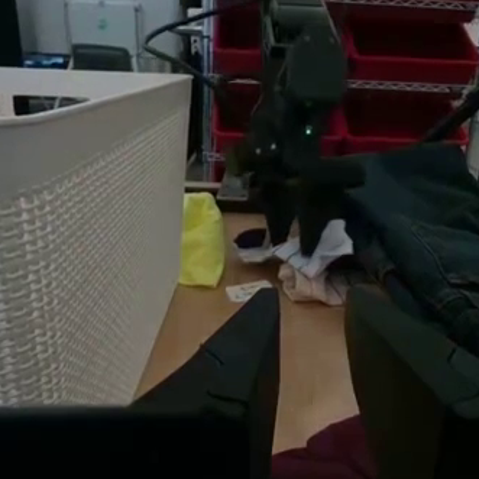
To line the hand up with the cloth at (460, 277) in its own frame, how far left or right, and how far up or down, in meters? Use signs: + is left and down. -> [-0.163, 0.137]
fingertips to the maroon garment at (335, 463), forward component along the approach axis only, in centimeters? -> 11.9
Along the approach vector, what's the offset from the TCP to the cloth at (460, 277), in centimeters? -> 30.3
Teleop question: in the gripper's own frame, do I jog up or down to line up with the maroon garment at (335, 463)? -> down
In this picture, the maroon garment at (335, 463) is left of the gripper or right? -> right
